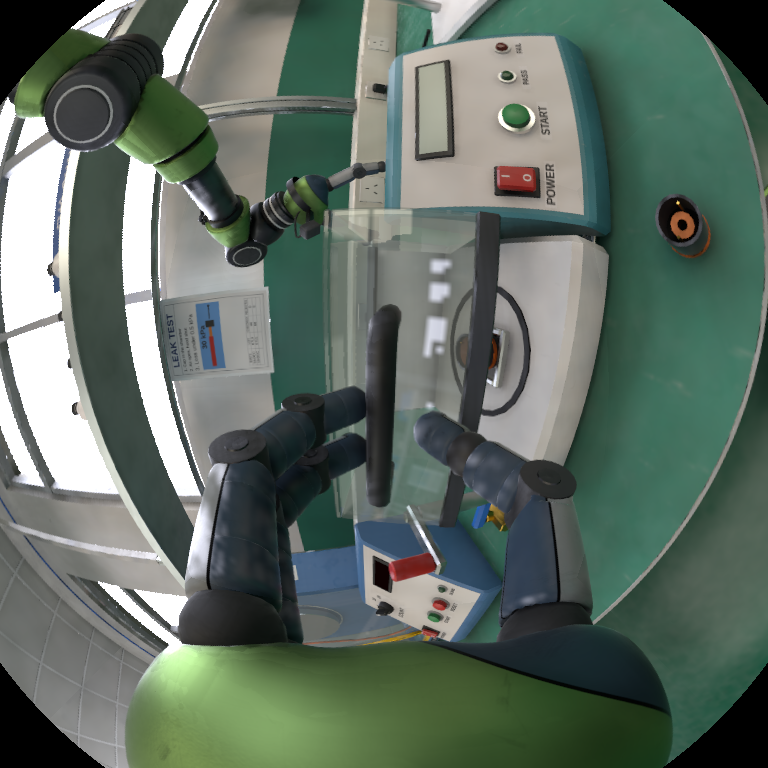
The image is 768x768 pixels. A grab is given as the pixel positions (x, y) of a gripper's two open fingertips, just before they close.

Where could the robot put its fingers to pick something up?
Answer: [[661, 254], [713, 207]]

